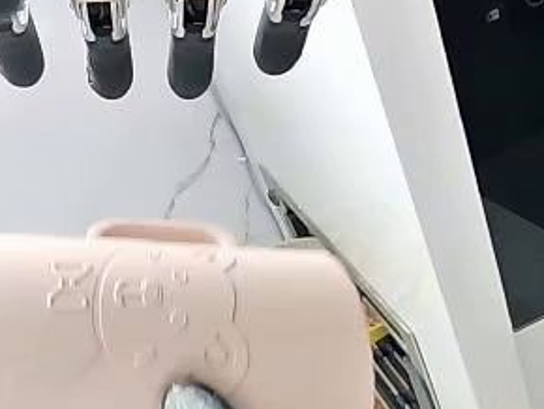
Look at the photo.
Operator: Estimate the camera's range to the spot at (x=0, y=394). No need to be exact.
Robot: Roughly 17 cm from the viewpoint.
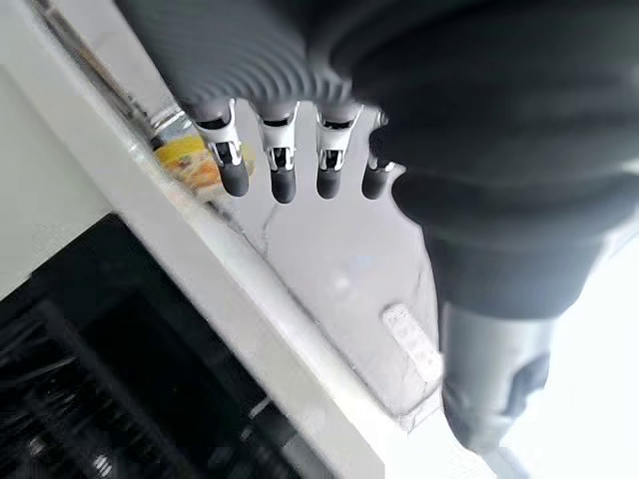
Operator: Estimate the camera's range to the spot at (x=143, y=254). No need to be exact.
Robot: Roughly 29 cm from the viewpoint.
